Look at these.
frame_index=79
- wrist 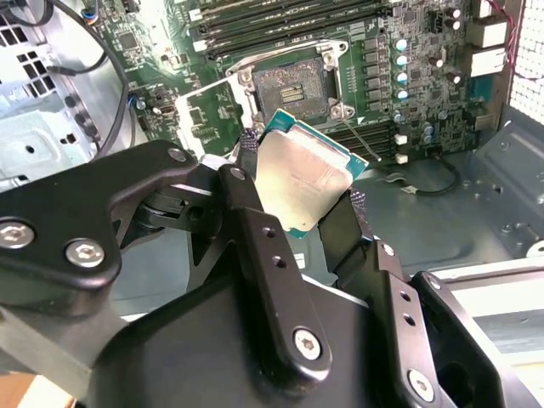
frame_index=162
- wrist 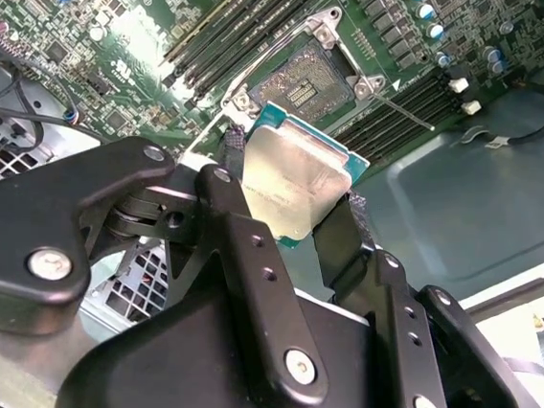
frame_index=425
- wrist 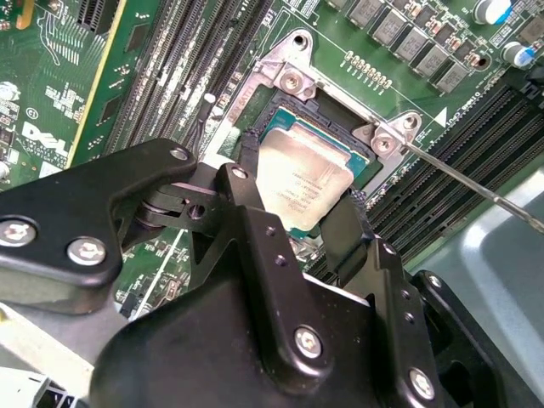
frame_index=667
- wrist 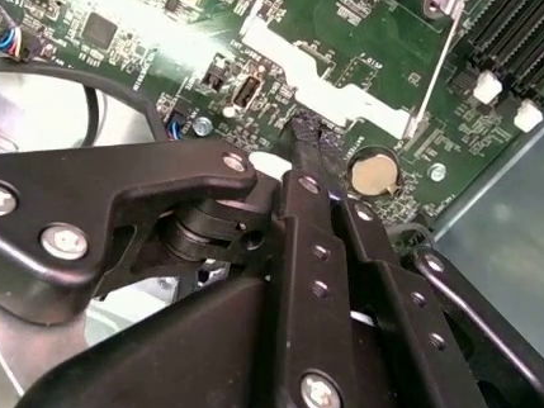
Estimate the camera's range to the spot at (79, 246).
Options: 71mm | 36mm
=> 71mm
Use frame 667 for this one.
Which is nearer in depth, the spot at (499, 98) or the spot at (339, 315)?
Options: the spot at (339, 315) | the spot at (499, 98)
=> the spot at (339, 315)
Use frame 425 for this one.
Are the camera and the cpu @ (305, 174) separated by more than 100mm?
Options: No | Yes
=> Yes
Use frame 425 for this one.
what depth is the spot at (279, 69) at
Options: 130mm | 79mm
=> 130mm
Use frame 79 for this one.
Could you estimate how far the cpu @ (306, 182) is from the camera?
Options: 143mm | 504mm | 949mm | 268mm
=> 143mm
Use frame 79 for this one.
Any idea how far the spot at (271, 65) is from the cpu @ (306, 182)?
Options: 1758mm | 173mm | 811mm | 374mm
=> 173mm
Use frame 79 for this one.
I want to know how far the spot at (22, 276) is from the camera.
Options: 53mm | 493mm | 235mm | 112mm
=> 53mm
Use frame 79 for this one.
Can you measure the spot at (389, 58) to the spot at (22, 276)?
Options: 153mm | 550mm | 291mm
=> 291mm
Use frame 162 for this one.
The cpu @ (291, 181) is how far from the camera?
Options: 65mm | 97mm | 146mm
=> 146mm
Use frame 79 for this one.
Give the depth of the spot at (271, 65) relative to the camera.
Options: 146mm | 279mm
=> 279mm
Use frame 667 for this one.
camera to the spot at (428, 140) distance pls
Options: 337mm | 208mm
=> 208mm
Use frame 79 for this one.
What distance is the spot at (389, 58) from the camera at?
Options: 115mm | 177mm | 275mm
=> 275mm
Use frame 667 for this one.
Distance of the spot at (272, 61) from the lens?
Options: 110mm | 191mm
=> 191mm
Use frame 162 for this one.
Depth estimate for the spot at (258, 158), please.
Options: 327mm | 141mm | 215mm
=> 141mm
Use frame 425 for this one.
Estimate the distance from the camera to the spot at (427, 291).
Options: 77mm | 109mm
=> 109mm
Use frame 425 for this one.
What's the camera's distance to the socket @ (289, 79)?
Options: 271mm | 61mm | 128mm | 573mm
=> 128mm
